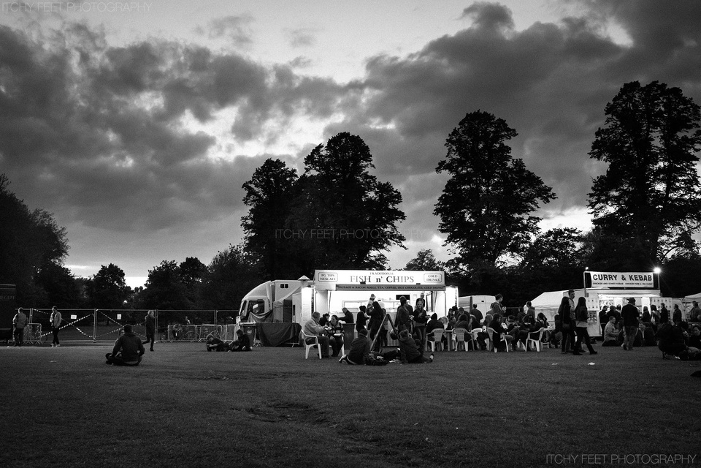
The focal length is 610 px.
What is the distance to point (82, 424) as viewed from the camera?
6320mm

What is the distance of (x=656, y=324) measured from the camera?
24594 mm

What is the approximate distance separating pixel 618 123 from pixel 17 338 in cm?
3814

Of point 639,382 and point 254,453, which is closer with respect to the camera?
point 254,453

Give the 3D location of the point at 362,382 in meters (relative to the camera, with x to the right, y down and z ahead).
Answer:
(0.21, 2.56, 10.49)

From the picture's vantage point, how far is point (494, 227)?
141 feet

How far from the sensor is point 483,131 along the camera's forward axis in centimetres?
4522

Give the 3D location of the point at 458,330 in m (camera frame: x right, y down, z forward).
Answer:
(3.85, 3.41, 21.58)

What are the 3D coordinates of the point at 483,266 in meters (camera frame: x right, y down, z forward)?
(9.19, 2.25, 42.16)

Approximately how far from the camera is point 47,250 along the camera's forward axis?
64062 millimetres

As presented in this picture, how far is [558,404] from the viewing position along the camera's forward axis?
25.1 ft

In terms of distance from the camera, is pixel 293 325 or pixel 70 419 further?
pixel 293 325

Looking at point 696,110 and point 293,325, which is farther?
point 696,110

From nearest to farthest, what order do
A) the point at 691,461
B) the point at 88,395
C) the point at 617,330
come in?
1. the point at 691,461
2. the point at 88,395
3. the point at 617,330

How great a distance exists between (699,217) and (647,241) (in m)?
3.89

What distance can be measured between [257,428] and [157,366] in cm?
854

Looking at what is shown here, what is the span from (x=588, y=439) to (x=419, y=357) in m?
9.70

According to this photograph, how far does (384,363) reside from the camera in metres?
14.7

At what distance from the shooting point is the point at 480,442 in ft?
18.3

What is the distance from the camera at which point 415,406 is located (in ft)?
25.1

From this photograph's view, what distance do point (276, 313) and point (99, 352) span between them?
11293 mm

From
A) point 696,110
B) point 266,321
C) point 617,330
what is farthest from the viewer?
point 696,110

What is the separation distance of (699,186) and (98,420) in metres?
41.9
